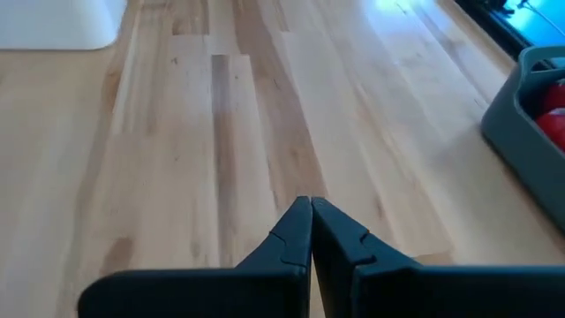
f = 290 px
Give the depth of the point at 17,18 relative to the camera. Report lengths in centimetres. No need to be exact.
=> 26 centimetres
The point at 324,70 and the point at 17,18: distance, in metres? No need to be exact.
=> 0.30 metres
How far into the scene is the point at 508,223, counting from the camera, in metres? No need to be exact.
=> 0.24 metres
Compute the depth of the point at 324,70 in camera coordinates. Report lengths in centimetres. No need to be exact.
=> 33 centimetres
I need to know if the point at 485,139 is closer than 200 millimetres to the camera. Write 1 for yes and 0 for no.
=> 0
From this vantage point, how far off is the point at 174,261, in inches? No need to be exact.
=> 7 inches
